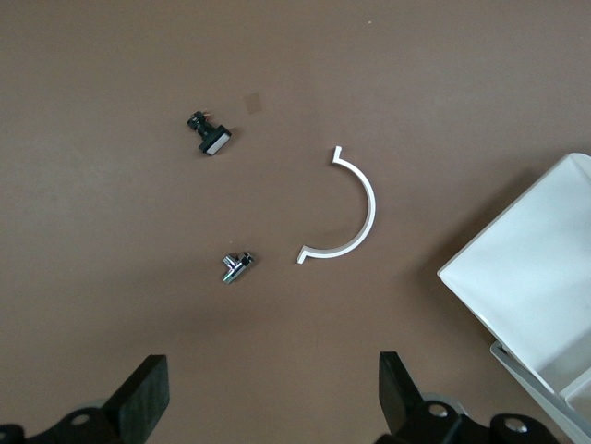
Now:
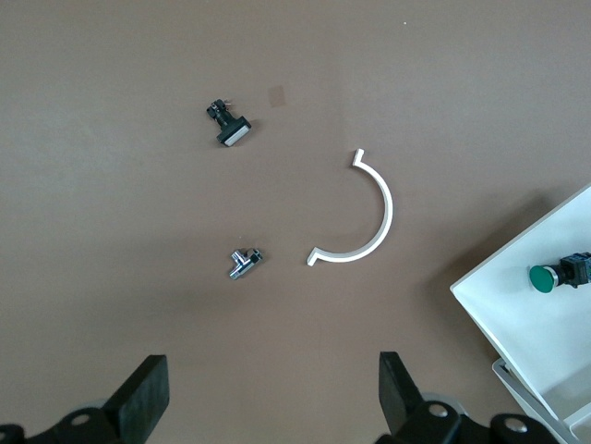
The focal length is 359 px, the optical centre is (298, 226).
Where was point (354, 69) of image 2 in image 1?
[324, 71]
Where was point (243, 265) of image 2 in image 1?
[235, 268]
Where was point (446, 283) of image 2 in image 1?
[433, 269]
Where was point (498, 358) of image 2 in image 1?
[494, 340]
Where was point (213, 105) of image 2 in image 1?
[193, 117]
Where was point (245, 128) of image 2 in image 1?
[225, 136]
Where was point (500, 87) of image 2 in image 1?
[467, 74]
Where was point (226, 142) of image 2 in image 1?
[208, 152]
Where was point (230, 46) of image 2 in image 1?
[204, 60]
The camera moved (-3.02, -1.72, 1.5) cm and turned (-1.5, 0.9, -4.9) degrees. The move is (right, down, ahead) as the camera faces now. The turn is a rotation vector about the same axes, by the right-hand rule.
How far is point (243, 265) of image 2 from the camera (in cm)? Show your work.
Match in image 1: (235, 268)
Lens distortion: small
With the camera's turn undone = (235, 268) rotated by (1.5, -0.9, 4.9) degrees = (226, 253)
Shift in x = 226 - 243 = -17 px
Pixels from centre = 226 - 298 = -72 px
Depth = (focal length * move right - pixels from centre * move ahead) / shift = (359 * (-3.02) - (-72) * 1.5) / (-17) = (-1084.18 - (-108)) / (-17) = -976.18 / (-17) = 57.4 cm
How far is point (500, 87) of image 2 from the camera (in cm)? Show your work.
Match in image 1: (467, 74)
Lens distortion: small
With the camera's turn undone = (467, 74) rotated by (1.5, -0.9, 4.9) degrees = (475, 79)
Shift in x = 475 - 500 = -25 px
Pixels from centre = 475 - 298 = 177 px
Depth = (focal length * move right - pixels from centre * move ahead) / shift = (359 * (-3.02) - 177 * 1.5) / (-25) = (-1084.18 - 265.5) / (-25) = -1349.68 / (-25) = 54.0 cm
